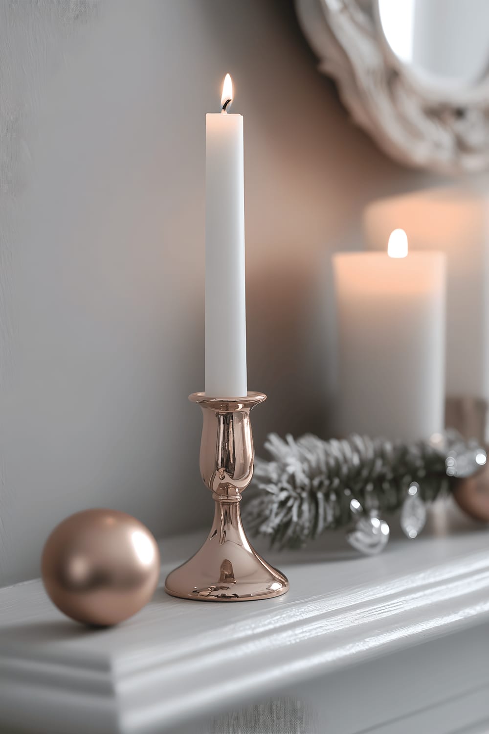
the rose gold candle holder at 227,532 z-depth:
67 centimetres
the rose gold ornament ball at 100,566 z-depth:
58 centimetres
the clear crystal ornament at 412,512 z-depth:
79 centimetres
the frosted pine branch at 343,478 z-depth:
77 centimetres
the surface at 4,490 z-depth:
70 centimetres
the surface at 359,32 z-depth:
82 centimetres
